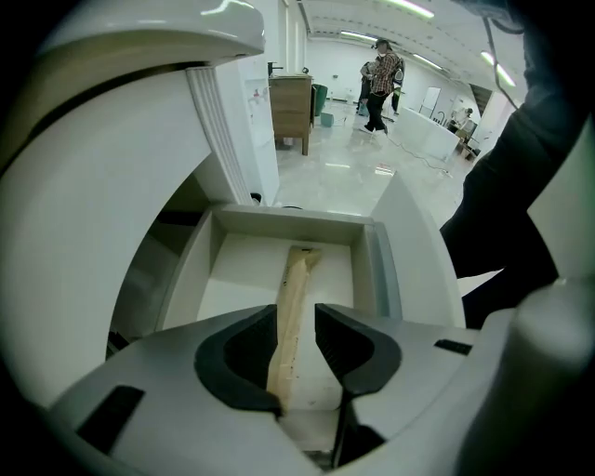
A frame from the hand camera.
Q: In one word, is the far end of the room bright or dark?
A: Bright
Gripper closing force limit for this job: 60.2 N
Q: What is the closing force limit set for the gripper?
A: 60.2 N
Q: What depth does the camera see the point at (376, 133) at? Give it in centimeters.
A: 199.1 centimetres
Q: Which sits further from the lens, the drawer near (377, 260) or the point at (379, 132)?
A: the point at (379, 132)
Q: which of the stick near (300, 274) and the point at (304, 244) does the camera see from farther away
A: the point at (304, 244)
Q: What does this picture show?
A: A gripper with black fingertips is over an open drawer holding a long, thin tan item, with people standing in a bright room in the background.
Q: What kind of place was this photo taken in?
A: It is a large indoor room with white walls and a shiny, pale floor.
